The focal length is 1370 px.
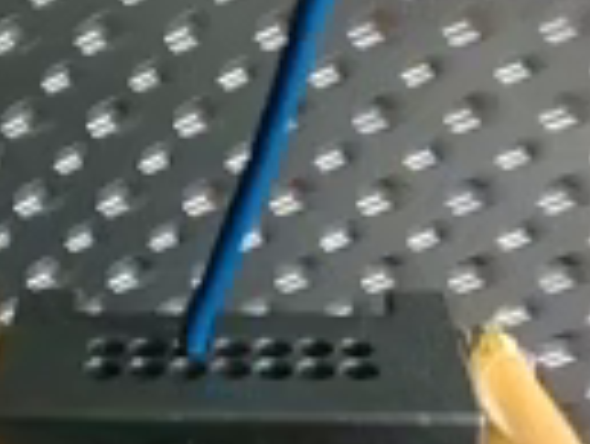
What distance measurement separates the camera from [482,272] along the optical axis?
32.1 cm

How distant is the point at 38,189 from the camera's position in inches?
12.54

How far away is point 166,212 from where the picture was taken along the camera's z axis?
12.46 inches

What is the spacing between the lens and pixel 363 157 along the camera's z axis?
0.31m

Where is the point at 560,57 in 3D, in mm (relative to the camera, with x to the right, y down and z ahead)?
(56, -35, 295)

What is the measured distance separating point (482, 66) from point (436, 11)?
0.02 m

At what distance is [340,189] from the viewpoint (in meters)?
0.31

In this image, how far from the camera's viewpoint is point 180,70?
0.30 metres

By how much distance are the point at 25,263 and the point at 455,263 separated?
10.1 cm

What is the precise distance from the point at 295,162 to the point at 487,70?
0.154 feet

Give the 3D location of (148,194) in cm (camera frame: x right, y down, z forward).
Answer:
(-3.4, -0.6, 31.5)

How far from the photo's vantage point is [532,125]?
0.991 feet

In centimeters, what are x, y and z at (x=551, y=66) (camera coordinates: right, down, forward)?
(5.4, -3.3, 29.6)

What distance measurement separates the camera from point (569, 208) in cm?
31.0

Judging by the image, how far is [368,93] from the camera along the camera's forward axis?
0.30 metres
